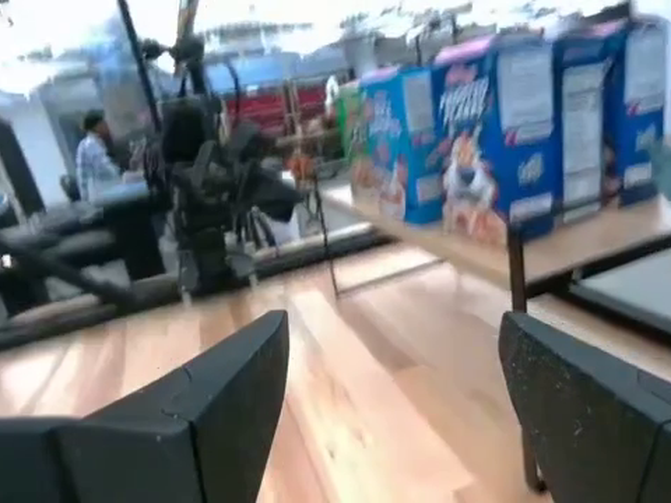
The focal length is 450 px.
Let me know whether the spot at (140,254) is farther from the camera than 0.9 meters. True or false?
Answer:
True
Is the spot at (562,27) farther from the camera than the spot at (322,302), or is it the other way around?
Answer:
Given the spot at (562,27) and the spot at (322,302), the farther one from the lens is the spot at (322,302).
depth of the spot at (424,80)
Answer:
The camera is separated from the spot at (424,80) by 0.321 meters.
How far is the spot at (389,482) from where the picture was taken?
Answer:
The camera sees the spot at (389,482) at a depth of 0.311 meters.
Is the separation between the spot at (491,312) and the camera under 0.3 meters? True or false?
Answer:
False
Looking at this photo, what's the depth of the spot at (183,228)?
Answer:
Along the camera's viewing axis, the spot at (183,228) is 0.709 meters out.
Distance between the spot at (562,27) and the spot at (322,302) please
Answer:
As the crow flies, the spot at (562,27) to the spot at (322,302) is 0.444 meters.
